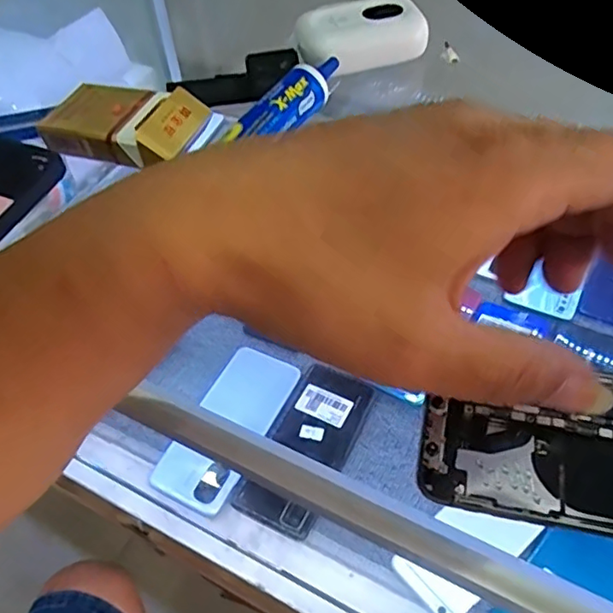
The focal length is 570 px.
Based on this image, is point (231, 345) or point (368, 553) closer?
point (368, 553)

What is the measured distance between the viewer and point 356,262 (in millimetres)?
151

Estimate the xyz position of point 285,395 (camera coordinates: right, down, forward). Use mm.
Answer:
(-20, 87, 556)

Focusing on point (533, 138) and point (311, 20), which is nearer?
point (533, 138)

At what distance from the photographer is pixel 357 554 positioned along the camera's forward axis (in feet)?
1.521

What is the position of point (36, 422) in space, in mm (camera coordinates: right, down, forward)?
(-95, 41, 198)

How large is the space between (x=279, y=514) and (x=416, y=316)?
0.387m

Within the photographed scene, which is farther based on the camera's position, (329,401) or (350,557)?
(329,401)

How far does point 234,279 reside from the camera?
0.161 m

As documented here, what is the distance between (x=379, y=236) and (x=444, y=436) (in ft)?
0.384

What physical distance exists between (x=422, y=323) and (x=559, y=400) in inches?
2.15

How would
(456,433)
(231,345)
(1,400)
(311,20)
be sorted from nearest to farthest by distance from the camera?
1. (1,400)
2. (456,433)
3. (311,20)
4. (231,345)

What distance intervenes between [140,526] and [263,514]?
0.151 meters

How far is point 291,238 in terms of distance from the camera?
0.512 ft

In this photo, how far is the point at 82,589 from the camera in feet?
1.927

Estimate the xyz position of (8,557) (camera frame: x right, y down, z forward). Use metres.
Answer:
(-0.544, 0.458, 1.026)

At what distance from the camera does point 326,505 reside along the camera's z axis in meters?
0.236

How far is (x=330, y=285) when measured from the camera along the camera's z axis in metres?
0.153

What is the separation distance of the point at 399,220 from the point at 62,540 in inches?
44.70

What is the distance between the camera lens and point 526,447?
0.753ft

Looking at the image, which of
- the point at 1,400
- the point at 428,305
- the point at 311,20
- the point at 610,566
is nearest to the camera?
the point at 428,305

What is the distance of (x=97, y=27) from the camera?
0.733 metres

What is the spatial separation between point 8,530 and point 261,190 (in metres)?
1.101
